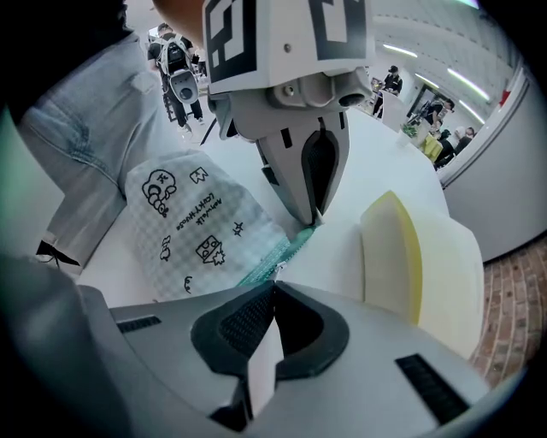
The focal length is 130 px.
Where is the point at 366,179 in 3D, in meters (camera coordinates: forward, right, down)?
(0.202, 0.166, -0.072)

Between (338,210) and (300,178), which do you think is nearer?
(300,178)

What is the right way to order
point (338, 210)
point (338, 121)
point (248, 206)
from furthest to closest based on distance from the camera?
point (338, 210), point (248, 206), point (338, 121)

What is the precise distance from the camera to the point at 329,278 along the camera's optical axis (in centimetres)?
12.5

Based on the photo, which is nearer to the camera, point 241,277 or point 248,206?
point 241,277

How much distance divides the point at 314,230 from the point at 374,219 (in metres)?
0.072

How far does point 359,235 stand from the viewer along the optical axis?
0.492ft

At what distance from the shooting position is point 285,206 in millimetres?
128

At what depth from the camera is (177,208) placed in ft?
0.341

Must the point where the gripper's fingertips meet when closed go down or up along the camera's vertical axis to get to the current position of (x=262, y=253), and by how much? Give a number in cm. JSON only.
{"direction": "up", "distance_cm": 2.1}

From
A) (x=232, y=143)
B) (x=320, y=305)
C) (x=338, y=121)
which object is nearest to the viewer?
(x=320, y=305)

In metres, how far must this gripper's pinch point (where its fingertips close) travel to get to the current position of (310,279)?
0.047

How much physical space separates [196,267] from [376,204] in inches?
7.84

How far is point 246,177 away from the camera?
18.0 centimetres

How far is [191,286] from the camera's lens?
95mm

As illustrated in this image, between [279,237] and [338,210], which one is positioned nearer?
[279,237]

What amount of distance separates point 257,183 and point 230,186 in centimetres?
5.5

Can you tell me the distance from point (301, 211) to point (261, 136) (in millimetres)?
73

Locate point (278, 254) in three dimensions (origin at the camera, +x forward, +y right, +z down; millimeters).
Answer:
(117, 3, 33)

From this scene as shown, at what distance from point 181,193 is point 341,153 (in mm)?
156

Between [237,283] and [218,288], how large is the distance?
1.7 centimetres

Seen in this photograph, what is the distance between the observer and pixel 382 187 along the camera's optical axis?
19.8 cm

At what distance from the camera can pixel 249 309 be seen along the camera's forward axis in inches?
2.59

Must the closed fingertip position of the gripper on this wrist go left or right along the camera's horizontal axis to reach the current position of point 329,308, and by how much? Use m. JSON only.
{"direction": "right", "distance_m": 0.036}

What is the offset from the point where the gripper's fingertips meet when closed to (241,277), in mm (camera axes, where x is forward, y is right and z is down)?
(-2, -23, -2)

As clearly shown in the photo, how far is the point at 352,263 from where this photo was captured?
0.133 meters

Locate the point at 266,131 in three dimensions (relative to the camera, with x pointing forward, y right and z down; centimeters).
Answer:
(6.4, -0.5, -4.9)
